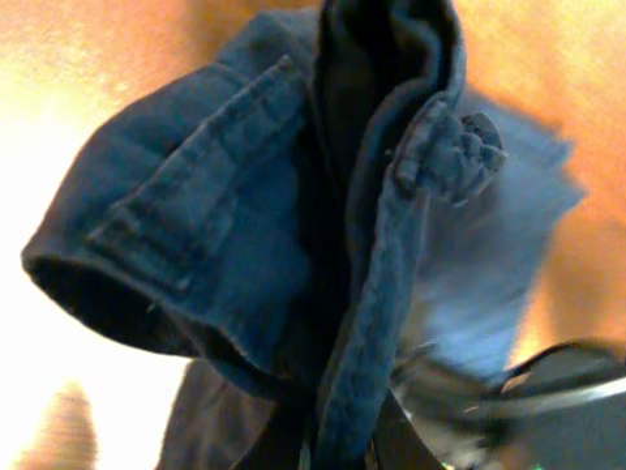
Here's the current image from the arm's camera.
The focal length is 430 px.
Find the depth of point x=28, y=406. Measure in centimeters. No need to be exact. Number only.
27
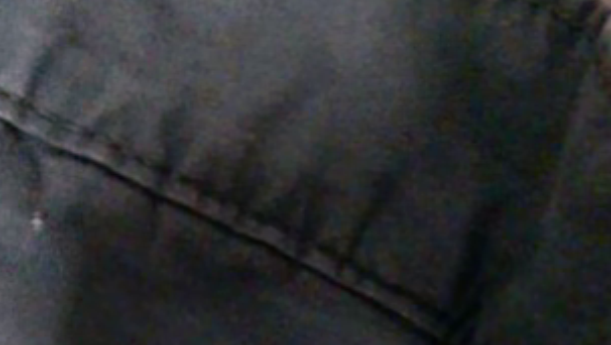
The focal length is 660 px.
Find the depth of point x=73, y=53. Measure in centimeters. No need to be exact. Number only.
9
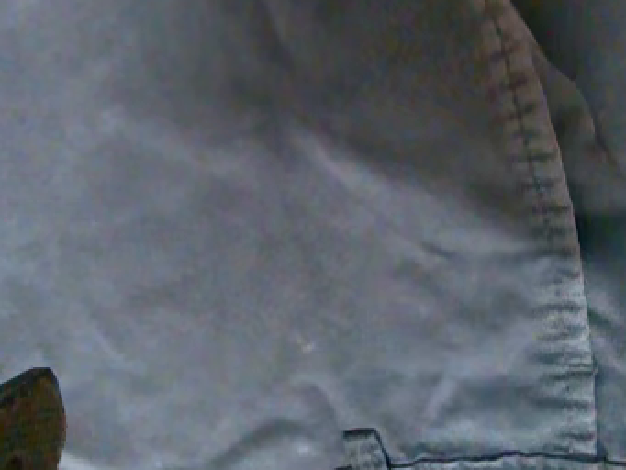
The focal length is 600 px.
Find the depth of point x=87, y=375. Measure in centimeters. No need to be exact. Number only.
22
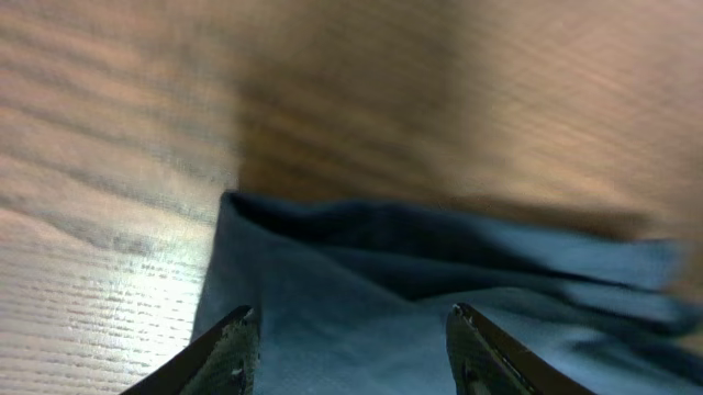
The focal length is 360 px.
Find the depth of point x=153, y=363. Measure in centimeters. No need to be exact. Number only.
13
